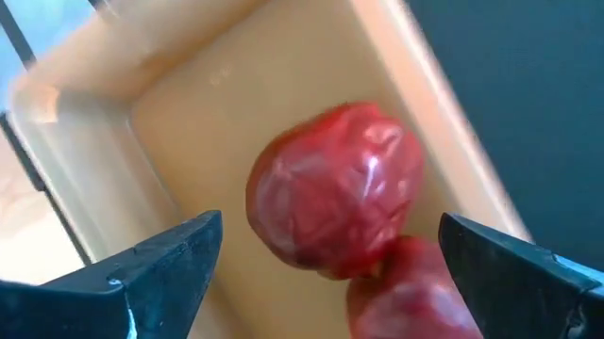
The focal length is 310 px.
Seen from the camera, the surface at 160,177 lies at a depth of 8.9 inches.
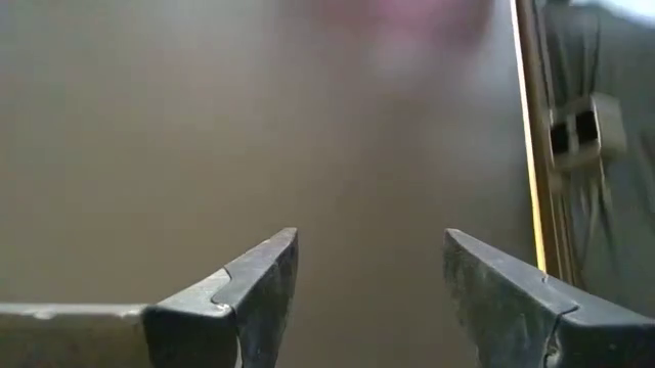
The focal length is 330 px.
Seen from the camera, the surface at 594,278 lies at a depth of 11.8 inches.
